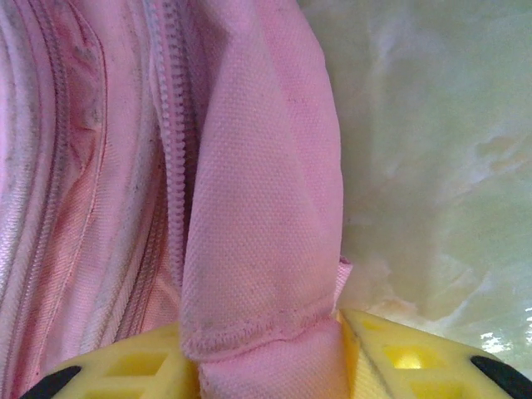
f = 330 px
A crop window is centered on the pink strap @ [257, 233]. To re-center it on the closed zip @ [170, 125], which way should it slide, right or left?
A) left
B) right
A
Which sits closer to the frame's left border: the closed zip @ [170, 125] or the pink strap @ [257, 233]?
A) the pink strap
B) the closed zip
B
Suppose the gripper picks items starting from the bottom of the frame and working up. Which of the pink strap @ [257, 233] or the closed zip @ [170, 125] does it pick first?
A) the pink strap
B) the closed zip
A
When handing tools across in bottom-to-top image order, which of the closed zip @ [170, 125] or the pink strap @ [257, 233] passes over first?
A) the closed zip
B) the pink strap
B
